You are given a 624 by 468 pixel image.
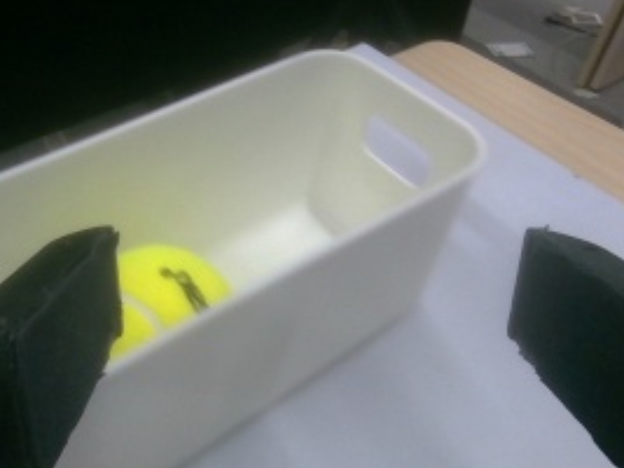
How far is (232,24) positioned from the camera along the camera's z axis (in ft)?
4.048

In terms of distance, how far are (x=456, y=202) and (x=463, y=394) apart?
0.296 feet

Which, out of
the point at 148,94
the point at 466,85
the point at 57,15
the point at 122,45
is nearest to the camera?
the point at 466,85

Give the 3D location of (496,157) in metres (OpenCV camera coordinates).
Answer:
(0.118, -0.049, 0.336)

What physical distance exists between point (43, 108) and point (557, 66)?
1.498m

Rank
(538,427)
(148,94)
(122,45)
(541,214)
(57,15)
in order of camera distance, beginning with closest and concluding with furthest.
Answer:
(538,427), (541,214), (57,15), (122,45), (148,94)

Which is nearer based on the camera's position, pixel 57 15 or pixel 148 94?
pixel 57 15

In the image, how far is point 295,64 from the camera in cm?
22.5

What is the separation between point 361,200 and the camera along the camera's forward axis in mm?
260

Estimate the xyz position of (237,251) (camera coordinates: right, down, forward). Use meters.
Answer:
(-0.040, 0.009, 0.267)

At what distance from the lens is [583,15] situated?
184.7cm

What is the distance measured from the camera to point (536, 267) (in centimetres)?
9.4

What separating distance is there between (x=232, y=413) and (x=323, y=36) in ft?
4.354

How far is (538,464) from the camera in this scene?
21.2 centimetres

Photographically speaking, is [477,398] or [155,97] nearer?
[477,398]

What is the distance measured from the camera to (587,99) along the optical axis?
1535 mm

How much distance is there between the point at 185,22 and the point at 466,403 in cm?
114.5

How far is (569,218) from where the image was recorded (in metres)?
0.304

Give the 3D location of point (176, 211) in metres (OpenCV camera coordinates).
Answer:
(-0.062, -0.010, 0.228)

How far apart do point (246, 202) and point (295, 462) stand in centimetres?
12.1

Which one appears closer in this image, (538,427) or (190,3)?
(538,427)

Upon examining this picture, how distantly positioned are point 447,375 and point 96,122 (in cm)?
124.1

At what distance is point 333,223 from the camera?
0.280 metres
